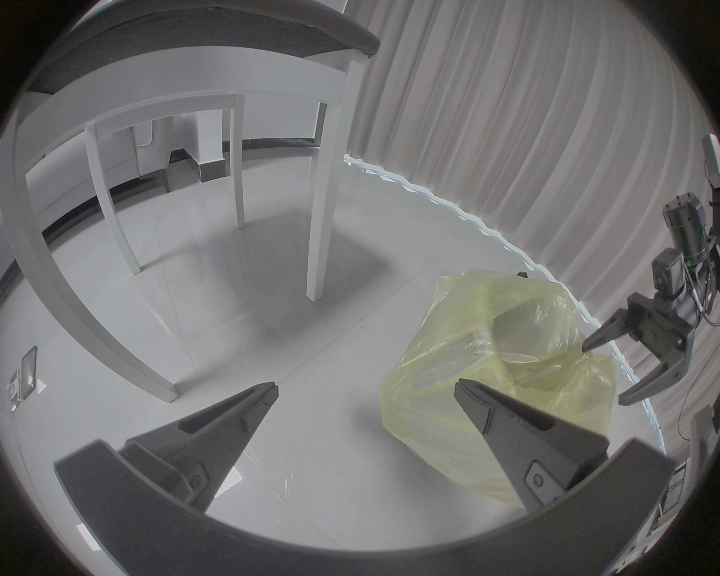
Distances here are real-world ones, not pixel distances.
Distance of point (441,131) relative to point (237,388)?

Looks like 1.617 m.

Find the depth of point (350,298).

Point (350,298) sits about 0.450 m away.

Who is nearer to the camera, point (423,147) or point (268,186)?

That's point (268,186).

Along the viewing direction, how far away is point (237,388)?

Estimated at 0.260 m.

What is the depth value of point (514,189)?

It's about 0.904 m away.

